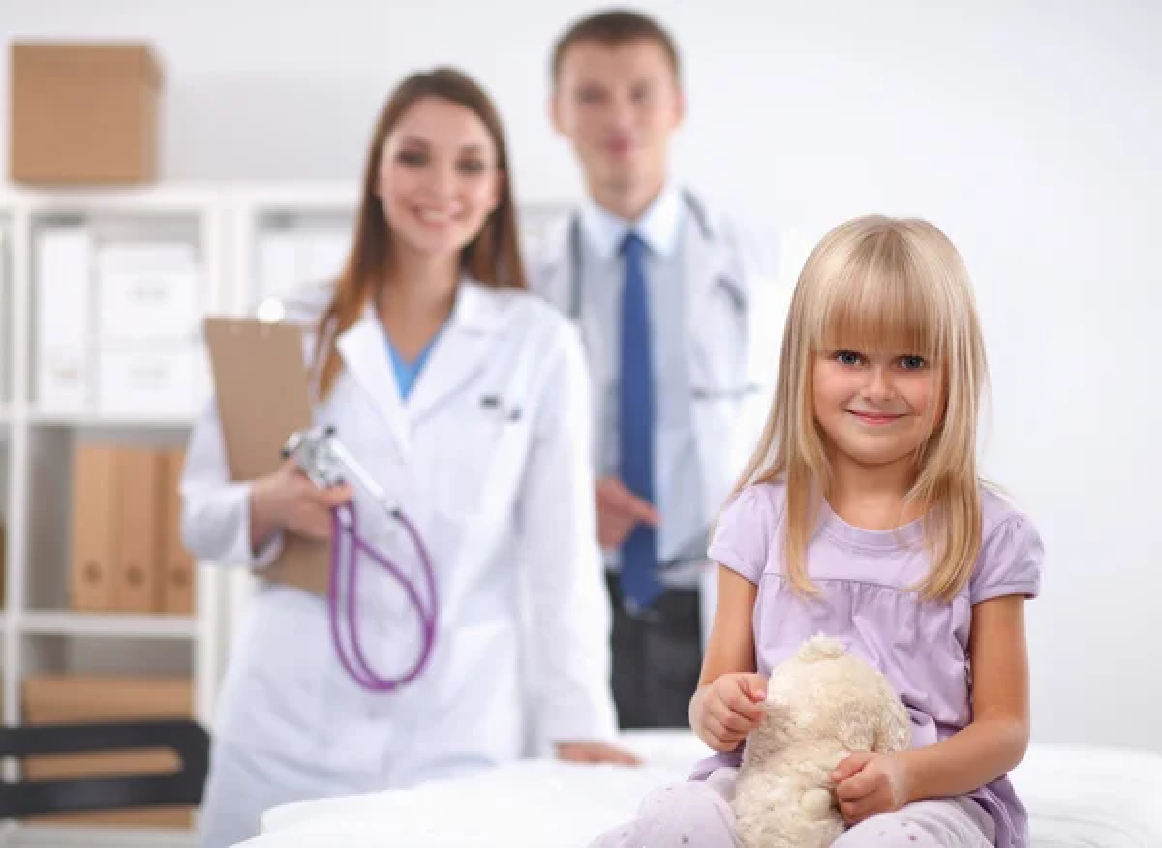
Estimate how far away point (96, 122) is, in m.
4.414
